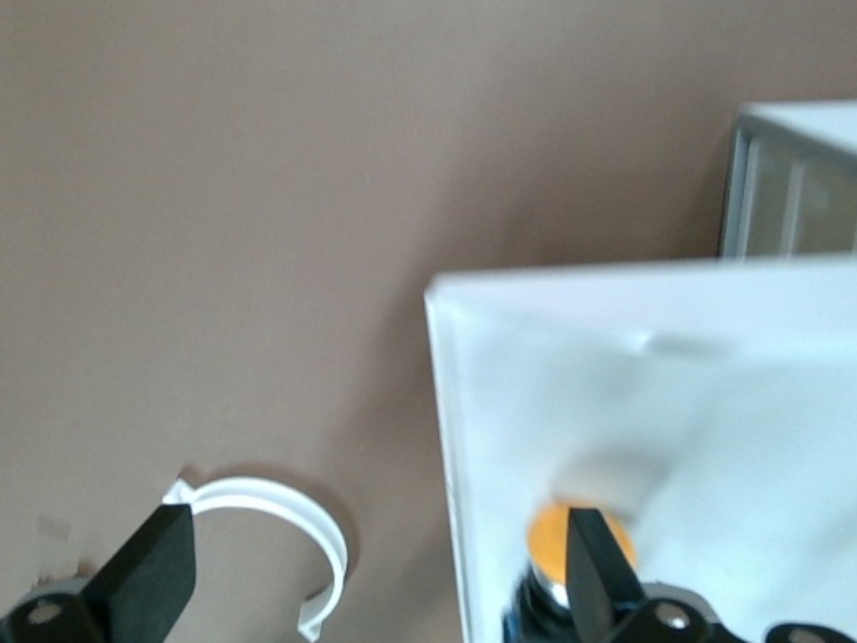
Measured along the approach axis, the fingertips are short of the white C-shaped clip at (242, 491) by 36 cm.
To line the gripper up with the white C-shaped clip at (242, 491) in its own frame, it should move 14 cm to the left and 15 cm down.
